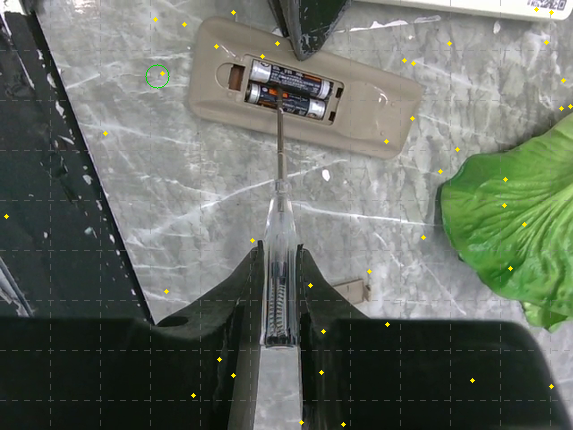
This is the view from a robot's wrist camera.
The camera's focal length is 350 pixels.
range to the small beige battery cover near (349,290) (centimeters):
27.8
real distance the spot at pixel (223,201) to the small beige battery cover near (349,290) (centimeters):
12.5
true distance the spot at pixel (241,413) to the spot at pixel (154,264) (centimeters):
16.8
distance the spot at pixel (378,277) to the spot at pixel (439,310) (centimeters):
8.4
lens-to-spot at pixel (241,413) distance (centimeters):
7.9
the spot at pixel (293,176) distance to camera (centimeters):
22.8
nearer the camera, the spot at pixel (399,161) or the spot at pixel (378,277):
spot at pixel (399,161)
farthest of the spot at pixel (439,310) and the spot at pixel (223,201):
spot at pixel (439,310)
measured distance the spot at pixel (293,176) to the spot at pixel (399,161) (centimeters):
7.7
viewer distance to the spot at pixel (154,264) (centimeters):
22.7
